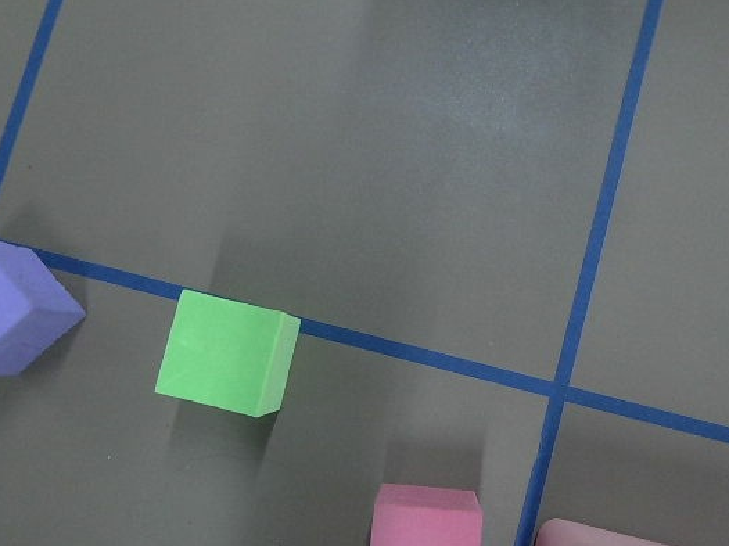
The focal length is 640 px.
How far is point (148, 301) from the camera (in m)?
0.424
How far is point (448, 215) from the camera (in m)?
0.424
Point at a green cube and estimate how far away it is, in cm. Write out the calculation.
Position in the image: (229, 349)
Edges: (168, 340), (288, 369)
Span in the image = √((288 − 168)² + (369 − 340)²) = 123 px
True span ≈ 7.3 cm
Depth = focal length × true span / span in the image = 640 × 7.3 / 123 = 38.0 cm
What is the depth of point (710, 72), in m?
0.427
